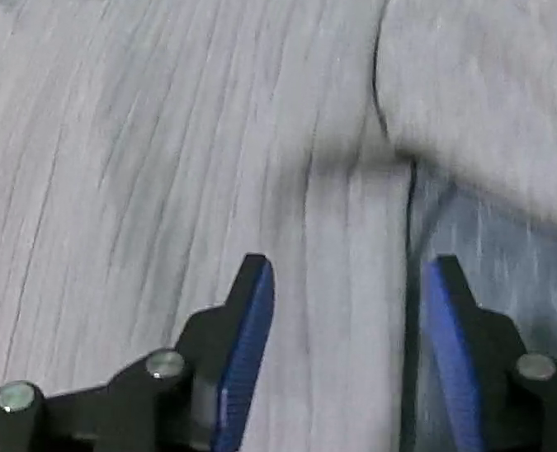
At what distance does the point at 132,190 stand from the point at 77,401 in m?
0.193

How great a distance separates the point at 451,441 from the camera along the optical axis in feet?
0.581

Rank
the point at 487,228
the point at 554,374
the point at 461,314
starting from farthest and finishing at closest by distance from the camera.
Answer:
1. the point at 487,228
2. the point at 461,314
3. the point at 554,374

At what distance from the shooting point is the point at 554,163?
0.181m

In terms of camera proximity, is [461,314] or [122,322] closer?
[461,314]

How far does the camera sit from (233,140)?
25.2cm

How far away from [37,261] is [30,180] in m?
0.056

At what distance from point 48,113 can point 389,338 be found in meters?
0.259

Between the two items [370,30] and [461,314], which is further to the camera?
[370,30]

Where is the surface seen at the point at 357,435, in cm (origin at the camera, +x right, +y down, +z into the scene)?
(2.8, 8.4, 18.7)

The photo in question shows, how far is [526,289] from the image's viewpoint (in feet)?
0.617

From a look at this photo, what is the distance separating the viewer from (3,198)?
0.993 feet

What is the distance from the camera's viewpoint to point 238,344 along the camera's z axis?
93 millimetres

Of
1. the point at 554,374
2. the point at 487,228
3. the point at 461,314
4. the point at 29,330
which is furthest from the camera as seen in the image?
the point at 29,330

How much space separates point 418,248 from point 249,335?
0.128m

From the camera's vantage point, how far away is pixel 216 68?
0.270 m

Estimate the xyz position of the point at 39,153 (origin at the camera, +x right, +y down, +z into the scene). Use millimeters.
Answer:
(-157, -41, 301)

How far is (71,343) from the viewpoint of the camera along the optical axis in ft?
0.814

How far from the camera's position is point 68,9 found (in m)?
0.344

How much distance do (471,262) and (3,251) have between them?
26.9cm

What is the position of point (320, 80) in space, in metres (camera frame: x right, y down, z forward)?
(0.020, -0.071, 0.241)

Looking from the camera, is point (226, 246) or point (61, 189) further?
point (61, 189)

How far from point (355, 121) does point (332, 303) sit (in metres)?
0.084
